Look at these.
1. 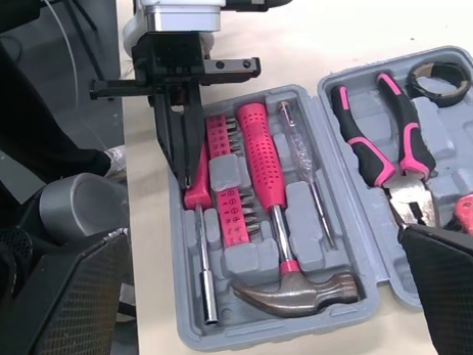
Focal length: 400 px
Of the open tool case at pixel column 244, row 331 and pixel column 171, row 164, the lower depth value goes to the open tool case at pixel column 244, row 331.
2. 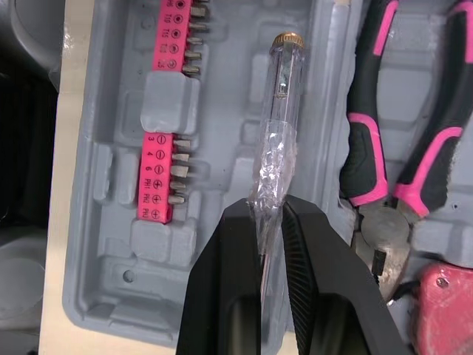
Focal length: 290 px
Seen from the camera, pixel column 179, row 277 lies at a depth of 15.8 cm.
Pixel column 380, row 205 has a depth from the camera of 13.8 cm.
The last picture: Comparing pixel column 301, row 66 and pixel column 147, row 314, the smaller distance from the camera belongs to pixel column 301, row 66.
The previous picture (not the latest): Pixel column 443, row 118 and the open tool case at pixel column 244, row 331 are 21.2 cm apart.
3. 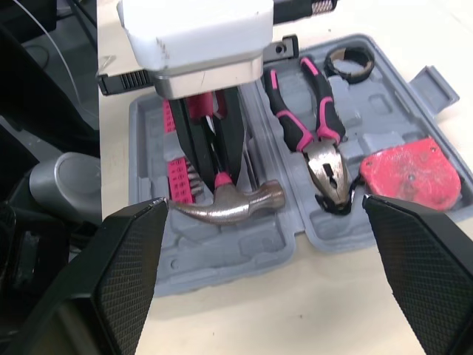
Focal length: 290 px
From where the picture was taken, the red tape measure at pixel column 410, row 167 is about 20.2 cm away.
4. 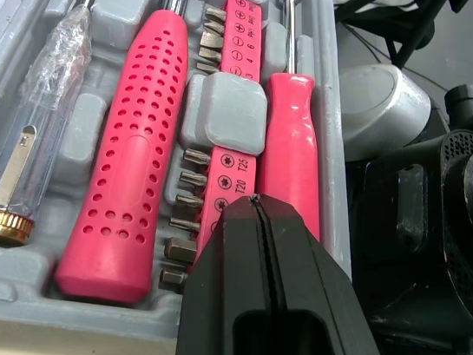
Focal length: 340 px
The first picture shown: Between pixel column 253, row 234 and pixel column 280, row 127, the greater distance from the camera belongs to pixel column 280, row 127.
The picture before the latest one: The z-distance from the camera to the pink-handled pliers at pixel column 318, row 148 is 22.9 cm.
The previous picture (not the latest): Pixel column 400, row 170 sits 20.2 cm from the camera.
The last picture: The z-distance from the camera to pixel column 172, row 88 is 11.1 cm.
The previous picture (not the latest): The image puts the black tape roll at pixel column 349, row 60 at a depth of 28.2 cm.
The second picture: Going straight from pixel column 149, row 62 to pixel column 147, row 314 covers 13.7 cm.
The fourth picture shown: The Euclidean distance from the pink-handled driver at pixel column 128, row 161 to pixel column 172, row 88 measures 3.0 cm.
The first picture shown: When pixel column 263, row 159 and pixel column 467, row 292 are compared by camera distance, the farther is pixel column 263, row 159.
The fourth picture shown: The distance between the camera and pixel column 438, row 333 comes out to 14.4 cm.
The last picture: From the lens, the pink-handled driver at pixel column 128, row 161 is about 9.5 cm away.
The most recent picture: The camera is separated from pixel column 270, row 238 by 7.1 cm.
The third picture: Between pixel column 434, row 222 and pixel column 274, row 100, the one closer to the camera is pixel column 434, row 222.
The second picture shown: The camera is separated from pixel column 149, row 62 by 15.8 cm.
